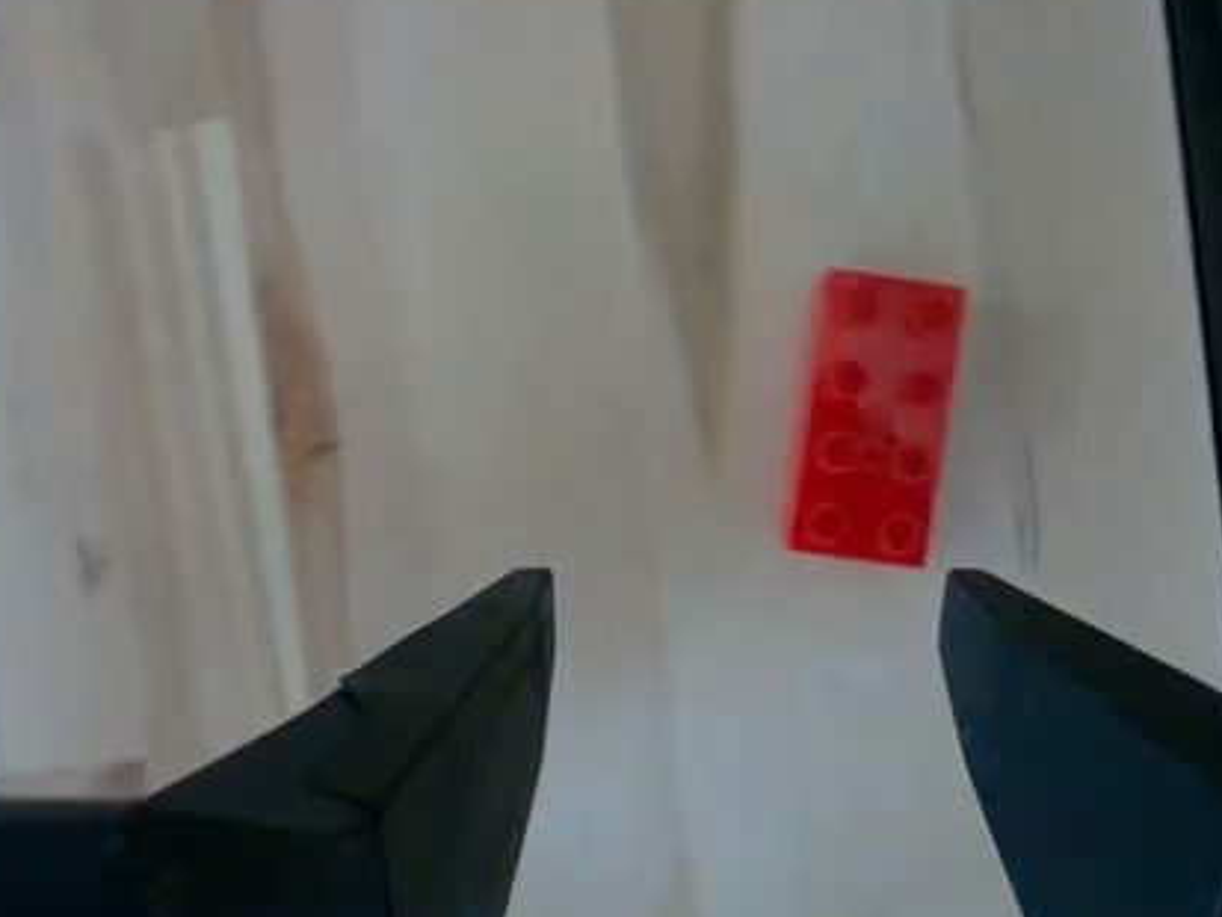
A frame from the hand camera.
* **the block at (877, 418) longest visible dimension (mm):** 64
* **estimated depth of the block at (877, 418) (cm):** 21.3
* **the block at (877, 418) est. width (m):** 0.032
